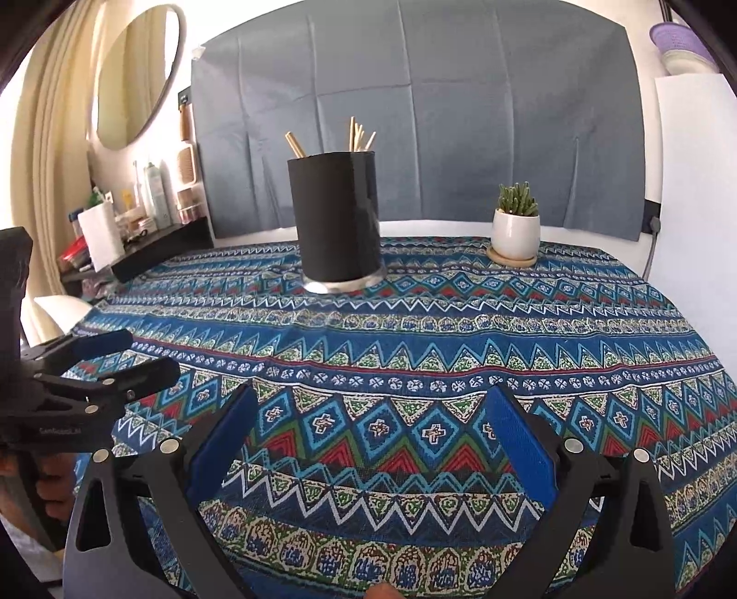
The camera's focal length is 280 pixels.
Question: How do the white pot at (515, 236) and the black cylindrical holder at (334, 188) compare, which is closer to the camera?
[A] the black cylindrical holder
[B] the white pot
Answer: A

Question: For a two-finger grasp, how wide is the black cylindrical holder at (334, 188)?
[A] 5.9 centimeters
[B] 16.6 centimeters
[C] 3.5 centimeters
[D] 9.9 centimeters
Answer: D

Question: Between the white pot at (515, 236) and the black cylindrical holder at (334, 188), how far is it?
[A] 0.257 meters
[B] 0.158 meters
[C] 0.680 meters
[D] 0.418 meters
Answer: A

